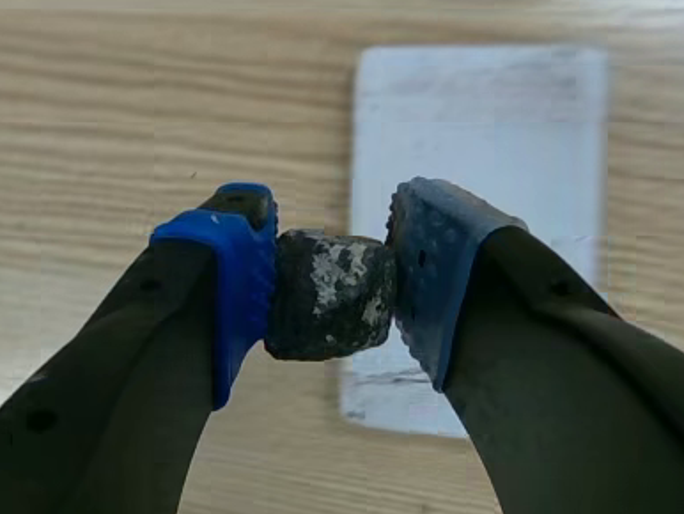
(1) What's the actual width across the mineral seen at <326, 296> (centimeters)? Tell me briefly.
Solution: I'd estimate 2 cm.
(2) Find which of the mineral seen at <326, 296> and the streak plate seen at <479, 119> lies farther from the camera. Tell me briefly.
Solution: That's the streak plate.
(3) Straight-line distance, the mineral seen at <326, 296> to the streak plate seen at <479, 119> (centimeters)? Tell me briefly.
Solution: My estimate is 7 cm.
